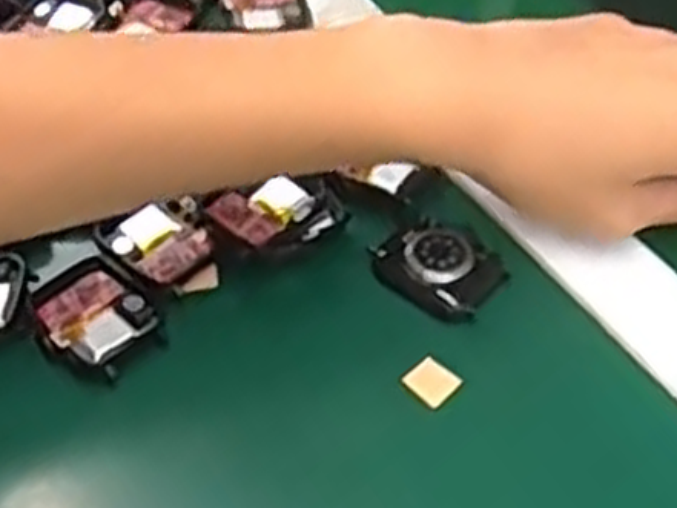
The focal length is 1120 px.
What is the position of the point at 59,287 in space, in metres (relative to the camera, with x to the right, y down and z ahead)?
(-0.100, 0.012, 0.401)

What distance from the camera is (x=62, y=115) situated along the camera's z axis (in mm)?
325

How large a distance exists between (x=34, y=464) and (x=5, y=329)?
53 mm

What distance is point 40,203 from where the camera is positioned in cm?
34.7

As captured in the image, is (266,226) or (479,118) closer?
(479,118)

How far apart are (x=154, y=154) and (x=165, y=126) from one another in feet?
0.04

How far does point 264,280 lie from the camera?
0.42 m

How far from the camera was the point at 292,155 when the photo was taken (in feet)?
1.22

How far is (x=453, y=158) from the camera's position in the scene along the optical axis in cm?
37.8

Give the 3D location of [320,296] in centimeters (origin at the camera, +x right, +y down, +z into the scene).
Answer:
(-0.7, 1.6, 41.8)

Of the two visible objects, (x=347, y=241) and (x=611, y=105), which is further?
(x=347, y=241)

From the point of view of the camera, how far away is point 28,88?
320mm

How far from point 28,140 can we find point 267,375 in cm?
12.1

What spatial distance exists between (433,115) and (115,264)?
0.13m

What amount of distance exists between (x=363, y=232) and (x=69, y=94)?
14.7cm

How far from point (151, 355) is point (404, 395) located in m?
0.09

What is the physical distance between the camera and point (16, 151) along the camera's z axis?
0.33m

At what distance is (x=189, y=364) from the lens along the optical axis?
0.39 m

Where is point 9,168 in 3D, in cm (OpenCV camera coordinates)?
(-9.8, -2.6, 33.1)

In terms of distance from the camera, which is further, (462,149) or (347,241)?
(347,241)

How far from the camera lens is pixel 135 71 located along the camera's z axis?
1.074 feet
